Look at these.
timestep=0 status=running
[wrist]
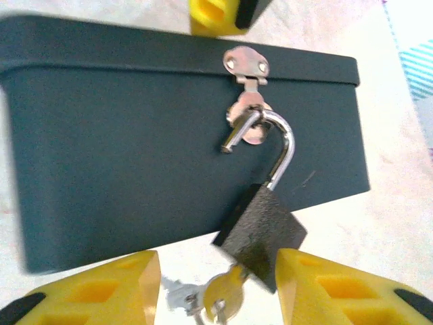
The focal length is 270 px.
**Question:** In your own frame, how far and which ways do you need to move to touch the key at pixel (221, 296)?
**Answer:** right: 0.2 centimetres, then down: 1.1 centimetres, then back: 0.5 centimetres

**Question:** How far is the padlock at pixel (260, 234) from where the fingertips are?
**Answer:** about 1.9 centimetres

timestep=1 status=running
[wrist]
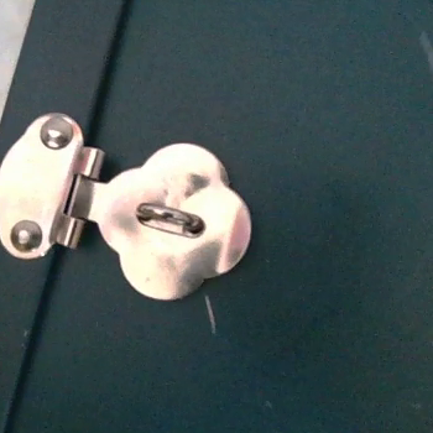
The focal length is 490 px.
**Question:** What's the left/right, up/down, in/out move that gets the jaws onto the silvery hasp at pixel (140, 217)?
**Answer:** left: 0.2 centimetres, then up: 3.8 centimetres, then forward: 0.4 centimetres

